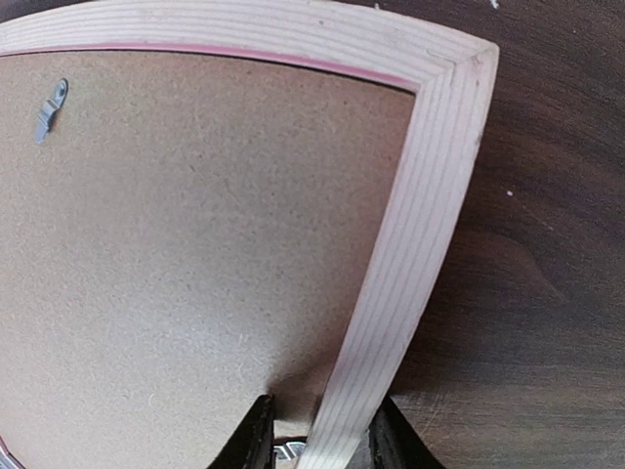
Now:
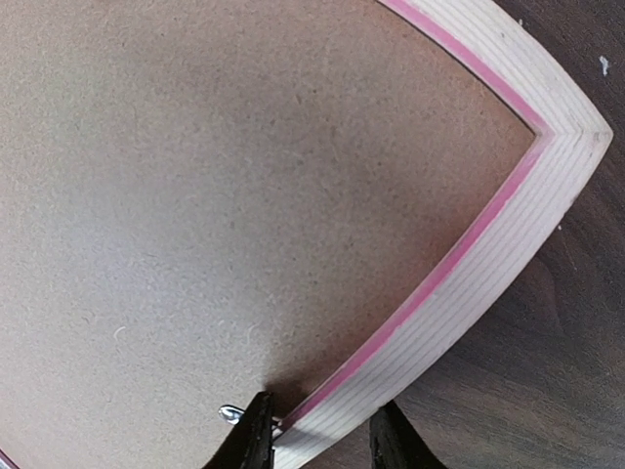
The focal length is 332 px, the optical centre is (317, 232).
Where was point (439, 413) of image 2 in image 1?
[460, 416]
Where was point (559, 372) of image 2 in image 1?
[582, 340]
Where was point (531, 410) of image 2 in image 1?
[567, 387]
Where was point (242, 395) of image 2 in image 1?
hidden
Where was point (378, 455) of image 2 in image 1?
on the gripper
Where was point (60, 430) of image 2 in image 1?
out of view
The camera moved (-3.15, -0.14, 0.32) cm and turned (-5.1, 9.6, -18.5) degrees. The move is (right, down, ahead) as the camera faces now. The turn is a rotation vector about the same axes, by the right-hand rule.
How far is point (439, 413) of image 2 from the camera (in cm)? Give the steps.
Match in image 1: (460, 416)
Lens distortion: too large to triangulate
Depth ≈ 9.8 cm
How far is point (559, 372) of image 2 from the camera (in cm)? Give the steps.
Match in image 1: (582, 340)
Lens distortion: too large to triangulate
Depth ≈ 9.0 cm
